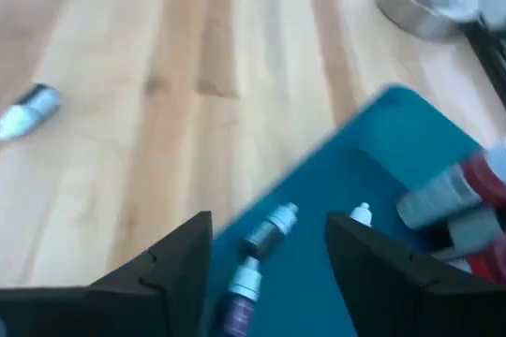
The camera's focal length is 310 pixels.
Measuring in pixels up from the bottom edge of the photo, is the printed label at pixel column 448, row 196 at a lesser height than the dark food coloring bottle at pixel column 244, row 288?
no

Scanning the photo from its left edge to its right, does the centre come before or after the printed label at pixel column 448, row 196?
before

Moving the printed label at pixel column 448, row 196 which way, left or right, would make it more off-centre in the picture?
right

